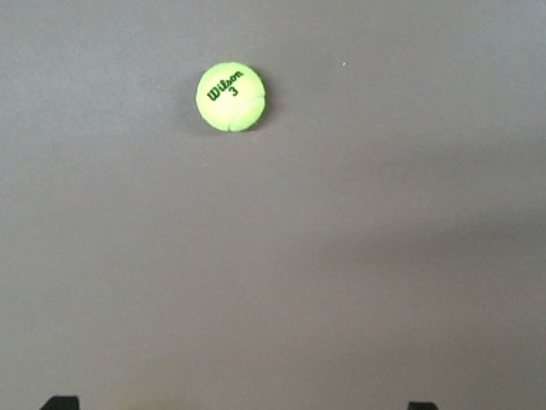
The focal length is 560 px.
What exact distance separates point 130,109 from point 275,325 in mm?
292

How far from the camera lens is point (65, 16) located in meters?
0.592

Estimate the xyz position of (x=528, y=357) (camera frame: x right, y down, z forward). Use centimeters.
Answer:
(30.0, 18.0, 63.9)

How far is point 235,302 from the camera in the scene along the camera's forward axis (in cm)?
63.9

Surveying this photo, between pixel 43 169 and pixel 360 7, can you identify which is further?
pixel 43 169

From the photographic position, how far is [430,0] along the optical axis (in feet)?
1.896

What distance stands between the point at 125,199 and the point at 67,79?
0.142m

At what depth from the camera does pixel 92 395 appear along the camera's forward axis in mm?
663

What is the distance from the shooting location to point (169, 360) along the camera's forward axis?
0.653 metres

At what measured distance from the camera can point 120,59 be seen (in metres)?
0.597

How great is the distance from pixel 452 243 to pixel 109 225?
1.271ft

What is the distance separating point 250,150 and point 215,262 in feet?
0.437

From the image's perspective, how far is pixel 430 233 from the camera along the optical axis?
2.030 feet

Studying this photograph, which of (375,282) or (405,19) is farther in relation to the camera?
(375,282)

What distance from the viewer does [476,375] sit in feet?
2.115

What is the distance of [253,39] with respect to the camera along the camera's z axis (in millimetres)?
590

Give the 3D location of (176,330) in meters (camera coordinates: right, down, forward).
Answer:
(-0.113, 0.148, 0.646)

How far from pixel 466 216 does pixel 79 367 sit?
1.593 feet

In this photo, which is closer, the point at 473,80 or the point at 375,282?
the point at 473,80

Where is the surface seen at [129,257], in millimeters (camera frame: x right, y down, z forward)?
(-164, 61, 634)

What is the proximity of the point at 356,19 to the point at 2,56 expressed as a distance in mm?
381
